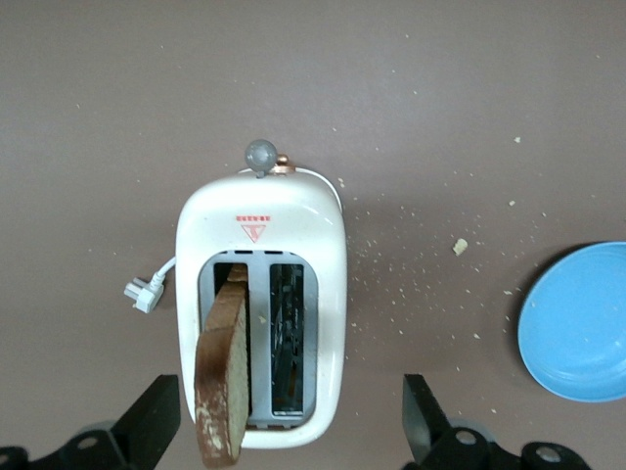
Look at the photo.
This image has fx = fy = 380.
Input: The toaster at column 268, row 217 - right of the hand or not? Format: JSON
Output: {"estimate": false}
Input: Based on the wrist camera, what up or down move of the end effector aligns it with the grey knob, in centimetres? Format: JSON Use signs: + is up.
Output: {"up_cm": 11.4}
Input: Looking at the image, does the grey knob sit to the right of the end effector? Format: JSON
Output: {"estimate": false}
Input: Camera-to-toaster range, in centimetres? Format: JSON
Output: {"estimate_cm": 26.7}
